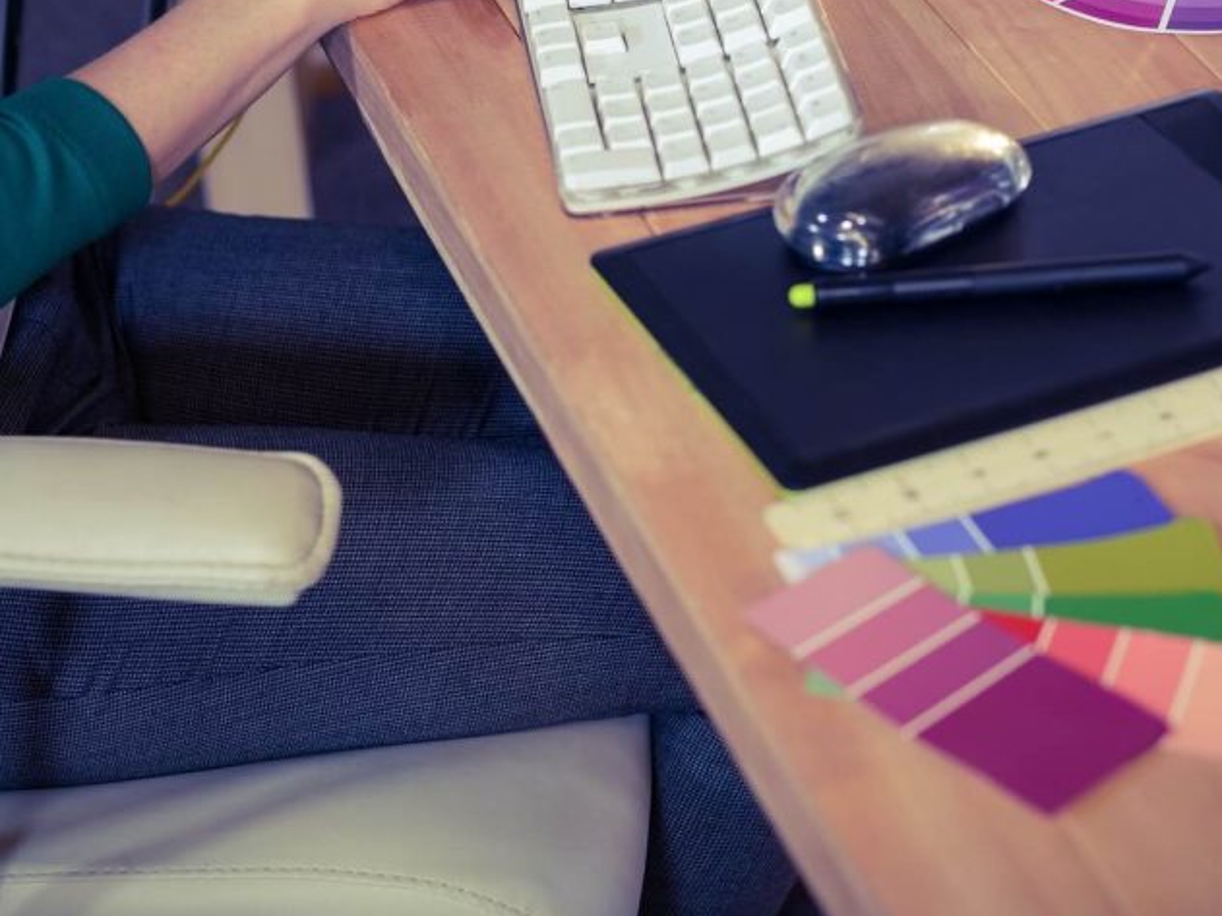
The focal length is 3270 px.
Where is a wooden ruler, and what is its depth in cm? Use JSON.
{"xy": [1073, 442], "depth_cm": 123.7}
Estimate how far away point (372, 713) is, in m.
1.456
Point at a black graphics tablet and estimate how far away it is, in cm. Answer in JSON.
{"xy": [1023, 343], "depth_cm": 127.5}
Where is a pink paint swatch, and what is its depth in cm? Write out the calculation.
Location: (957, 680)
Edge pixels: (783, 591), (1124, 762)
Size in the image = sqrt((1124 - 783)^2 + (762 - 591)^2) = 381 px
True size ≈ 13.3 cm
Depth = focal length * true size / size in the image = 3270 * 13.3 / 381 = 114.1 cm
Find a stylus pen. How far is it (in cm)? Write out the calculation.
Location: (1000, 281)
Edge pixels: (787, 297), (1209, 266)
Size in the image = sqrt((1209 - 787)^2 + (297 - 266)^2) = 423 px
True size ≈ 16.7 cm
Depth = focal length * true size / size in the image = 3270 * 16.7 / 423 = 129.1 cm
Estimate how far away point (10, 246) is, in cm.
147.2
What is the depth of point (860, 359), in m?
1.273
